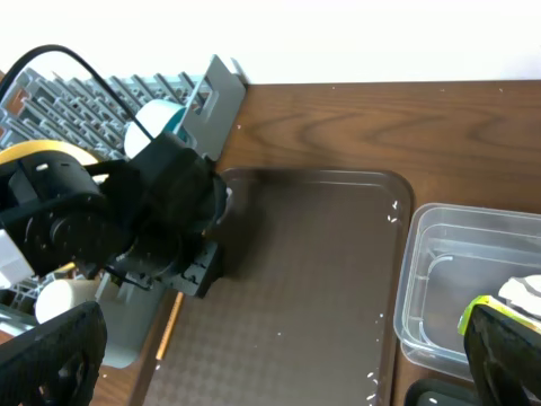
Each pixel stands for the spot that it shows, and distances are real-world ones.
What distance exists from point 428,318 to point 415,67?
344mm

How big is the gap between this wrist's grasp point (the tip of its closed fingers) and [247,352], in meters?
0.370

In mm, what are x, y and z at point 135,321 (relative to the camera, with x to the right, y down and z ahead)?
(-172, 153, 473)

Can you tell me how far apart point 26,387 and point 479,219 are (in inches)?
14.39

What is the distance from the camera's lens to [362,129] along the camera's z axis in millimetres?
530

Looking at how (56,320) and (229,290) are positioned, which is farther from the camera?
(229,290)

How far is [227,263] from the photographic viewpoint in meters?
0.500

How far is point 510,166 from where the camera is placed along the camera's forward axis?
1.413 feet

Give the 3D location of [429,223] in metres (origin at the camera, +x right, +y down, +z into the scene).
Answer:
(0.155, 0.020, 0.351)

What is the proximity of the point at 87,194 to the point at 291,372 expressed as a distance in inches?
11.34

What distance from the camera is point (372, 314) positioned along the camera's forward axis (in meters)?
0.406

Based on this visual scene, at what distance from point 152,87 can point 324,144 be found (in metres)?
0.324

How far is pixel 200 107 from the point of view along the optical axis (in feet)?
1.808

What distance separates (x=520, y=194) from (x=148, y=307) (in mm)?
481

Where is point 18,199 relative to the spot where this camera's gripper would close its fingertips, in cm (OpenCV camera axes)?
(-17.0, -3.7, 15.1)

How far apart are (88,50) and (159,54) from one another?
166 mm

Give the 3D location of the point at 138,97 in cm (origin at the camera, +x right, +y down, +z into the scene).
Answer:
(-24.7, -19.7, 68.7)

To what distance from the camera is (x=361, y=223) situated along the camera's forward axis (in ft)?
1.510

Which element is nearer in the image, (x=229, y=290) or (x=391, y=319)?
(x=391, y=319)

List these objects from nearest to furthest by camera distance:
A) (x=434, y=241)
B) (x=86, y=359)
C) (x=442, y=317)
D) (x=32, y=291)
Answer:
(x=86, y=359)
(x=442, y=317)
(x=434, y=241)
(x=32, y=291)

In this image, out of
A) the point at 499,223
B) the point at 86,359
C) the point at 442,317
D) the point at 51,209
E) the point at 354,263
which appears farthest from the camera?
the point at 354,263

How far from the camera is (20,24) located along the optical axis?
0.710m

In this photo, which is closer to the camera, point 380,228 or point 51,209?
point 51,209

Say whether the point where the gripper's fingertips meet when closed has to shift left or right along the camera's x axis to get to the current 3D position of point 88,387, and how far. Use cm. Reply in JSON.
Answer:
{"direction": "left", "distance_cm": 4.6}

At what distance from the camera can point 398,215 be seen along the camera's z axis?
447 millimetres

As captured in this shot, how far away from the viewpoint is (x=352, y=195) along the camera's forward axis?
1.585 feet

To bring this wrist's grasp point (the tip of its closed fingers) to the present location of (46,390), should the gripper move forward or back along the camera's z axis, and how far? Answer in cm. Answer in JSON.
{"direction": "back", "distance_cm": 2.0}
